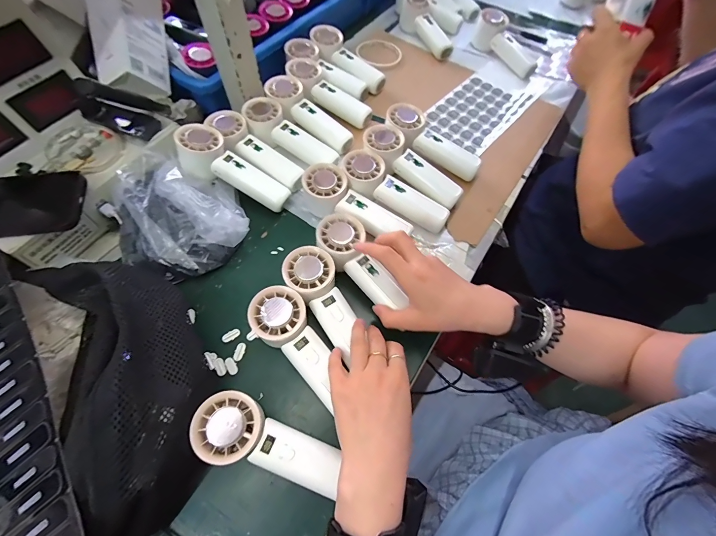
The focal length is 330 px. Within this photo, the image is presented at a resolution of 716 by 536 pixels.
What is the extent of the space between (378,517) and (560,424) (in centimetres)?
29.7

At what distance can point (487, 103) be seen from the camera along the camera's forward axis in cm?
59.3

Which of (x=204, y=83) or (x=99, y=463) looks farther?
(x=204, y=83)

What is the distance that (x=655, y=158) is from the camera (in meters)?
0.362

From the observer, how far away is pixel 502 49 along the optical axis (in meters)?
0.643

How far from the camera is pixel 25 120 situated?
0.410 metres

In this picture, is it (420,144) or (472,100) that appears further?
(472,100)

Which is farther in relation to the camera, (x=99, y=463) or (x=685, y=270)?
(x=685, y=270)

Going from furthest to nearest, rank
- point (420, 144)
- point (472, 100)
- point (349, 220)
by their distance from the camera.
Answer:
point (472, 100)
point (420, 144)
point (349, 220)

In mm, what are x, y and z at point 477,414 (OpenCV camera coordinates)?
(174, 212, 477)

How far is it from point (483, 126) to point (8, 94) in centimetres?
65.5

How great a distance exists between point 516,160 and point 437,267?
0.305 metres

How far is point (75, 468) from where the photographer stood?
239mm

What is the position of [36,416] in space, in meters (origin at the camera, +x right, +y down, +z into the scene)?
(-0.256, 0.118, 0.261)

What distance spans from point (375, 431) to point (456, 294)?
15.2 cm

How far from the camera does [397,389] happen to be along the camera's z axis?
29.0cm

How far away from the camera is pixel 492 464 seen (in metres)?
0.375

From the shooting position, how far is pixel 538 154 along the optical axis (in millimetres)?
539

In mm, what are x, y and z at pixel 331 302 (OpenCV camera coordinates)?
(-29, 37, 359)

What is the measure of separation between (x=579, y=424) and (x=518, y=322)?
191 millimetres

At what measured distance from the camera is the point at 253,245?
1.439 ft

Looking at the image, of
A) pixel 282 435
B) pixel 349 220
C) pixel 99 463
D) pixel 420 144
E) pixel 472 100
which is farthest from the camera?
pixel 472 100

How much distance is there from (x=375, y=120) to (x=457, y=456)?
51.9cm
